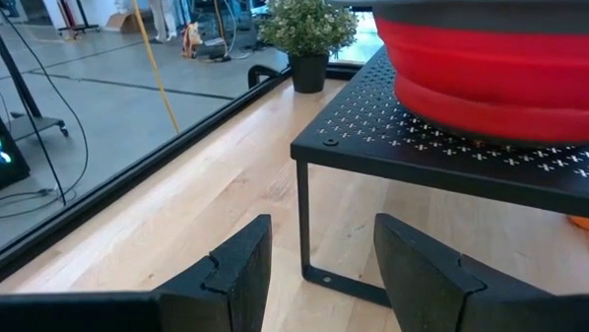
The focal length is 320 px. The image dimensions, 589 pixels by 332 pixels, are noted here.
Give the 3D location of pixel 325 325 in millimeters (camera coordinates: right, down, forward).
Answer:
(24, 122, 240)

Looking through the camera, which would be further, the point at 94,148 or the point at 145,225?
the point at 94,148

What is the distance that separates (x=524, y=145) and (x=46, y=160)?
8.918 ft

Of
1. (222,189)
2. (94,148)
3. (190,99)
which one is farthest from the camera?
(190,99)

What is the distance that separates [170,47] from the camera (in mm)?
5138

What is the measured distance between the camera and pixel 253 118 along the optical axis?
579 mm

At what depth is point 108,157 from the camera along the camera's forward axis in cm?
218.8

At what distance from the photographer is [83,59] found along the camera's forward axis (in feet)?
14.970

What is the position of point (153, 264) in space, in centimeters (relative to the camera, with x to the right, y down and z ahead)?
(-13.2, 9.2, 29.5)

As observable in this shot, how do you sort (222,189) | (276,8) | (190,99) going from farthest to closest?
(190,99) → (276,8) → (222,189)

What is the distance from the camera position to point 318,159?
0.650 ft

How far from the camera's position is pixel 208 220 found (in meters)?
0.346

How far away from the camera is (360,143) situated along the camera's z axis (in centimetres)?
19.9

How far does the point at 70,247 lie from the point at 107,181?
0.091 meters

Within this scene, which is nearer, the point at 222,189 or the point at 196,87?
the point at 222,189

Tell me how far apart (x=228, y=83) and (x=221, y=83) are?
80 millimetres

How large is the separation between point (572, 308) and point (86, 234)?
0.392 metres

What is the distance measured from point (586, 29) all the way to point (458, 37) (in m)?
0.044

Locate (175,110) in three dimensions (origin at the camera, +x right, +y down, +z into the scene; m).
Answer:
(-1.088, -0.505, 2.913)

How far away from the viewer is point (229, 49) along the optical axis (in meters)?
4.718

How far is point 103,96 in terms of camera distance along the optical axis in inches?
129.12

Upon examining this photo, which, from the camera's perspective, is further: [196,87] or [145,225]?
[196,87]

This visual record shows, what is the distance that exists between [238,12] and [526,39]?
520.3 cm
